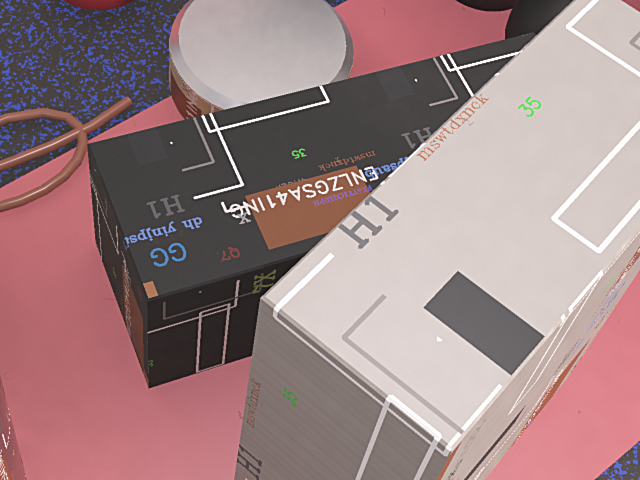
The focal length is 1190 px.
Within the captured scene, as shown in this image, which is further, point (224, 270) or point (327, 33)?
point (327, 33)

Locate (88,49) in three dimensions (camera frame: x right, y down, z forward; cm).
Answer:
(-11.3, -9.3, 57.7)

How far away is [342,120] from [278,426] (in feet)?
0.565

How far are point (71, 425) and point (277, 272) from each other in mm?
107

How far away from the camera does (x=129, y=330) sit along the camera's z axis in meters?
0.489

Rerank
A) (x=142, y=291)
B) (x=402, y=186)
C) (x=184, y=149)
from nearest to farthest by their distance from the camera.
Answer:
(x=402, y=186), (x=142, y=291), (x=184, y=149)

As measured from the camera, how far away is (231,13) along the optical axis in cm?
55.0

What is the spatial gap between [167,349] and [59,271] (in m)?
0.077

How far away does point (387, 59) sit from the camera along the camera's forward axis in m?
0.592

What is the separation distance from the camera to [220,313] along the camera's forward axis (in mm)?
452

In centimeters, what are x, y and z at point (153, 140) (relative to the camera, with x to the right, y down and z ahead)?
(-6.4, -3.8, 45.9)

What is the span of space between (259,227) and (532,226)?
15.4 cm

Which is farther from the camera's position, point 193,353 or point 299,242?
point 193,353

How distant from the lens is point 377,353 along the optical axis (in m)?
0.285

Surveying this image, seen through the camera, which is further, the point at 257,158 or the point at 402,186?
the point at 257,158

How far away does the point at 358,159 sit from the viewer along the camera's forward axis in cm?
46.5

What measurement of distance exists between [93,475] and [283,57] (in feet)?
0.669

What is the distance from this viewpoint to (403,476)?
0.301 m

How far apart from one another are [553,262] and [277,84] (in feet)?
0.822

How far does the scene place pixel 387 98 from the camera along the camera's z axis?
19.02 inches

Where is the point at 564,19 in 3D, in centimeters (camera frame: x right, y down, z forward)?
(7.2, -6.5, 35.2)

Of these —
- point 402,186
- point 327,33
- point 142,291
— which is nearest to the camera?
point 402,186

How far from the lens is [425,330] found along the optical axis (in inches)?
11.41
